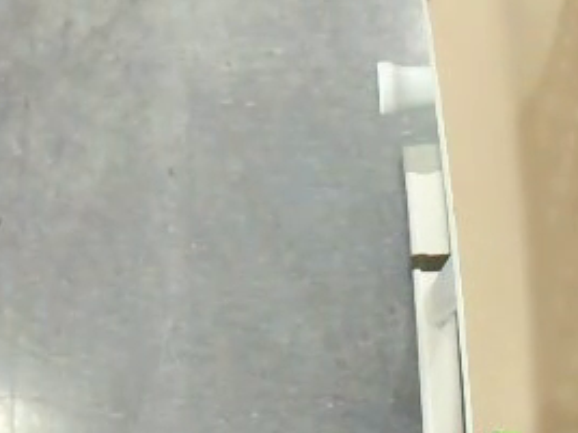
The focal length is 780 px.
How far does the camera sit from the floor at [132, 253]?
Maybe 47.9 in.
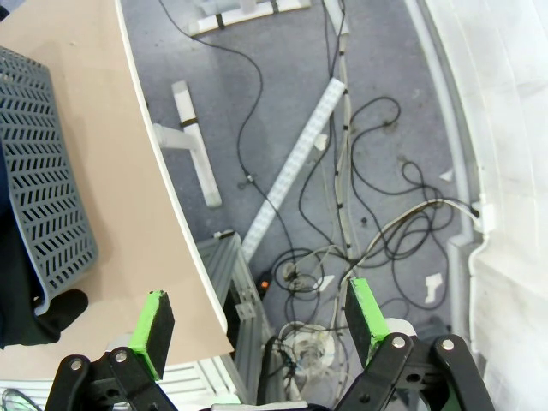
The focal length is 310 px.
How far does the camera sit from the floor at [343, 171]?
Maybe 47.9 in.
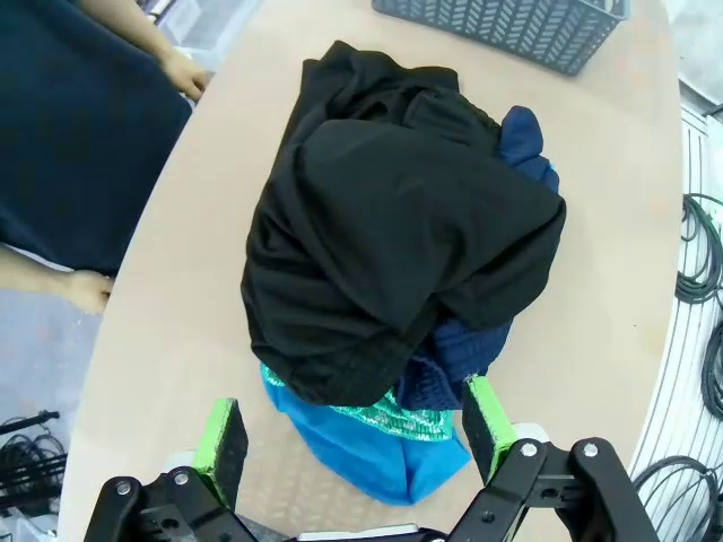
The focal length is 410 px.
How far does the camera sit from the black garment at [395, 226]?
Maybe 8.8 in.
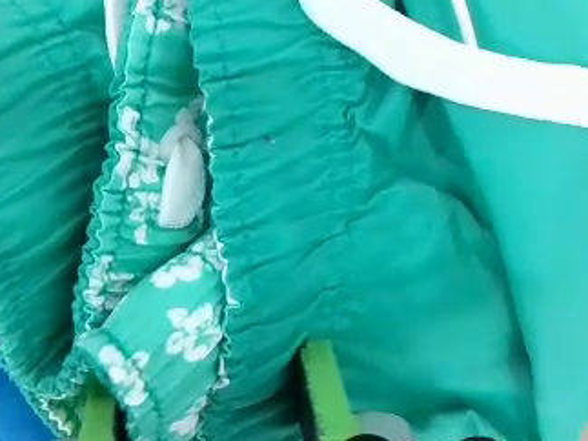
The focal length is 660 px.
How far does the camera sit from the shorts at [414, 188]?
Maybe 5.9 in.
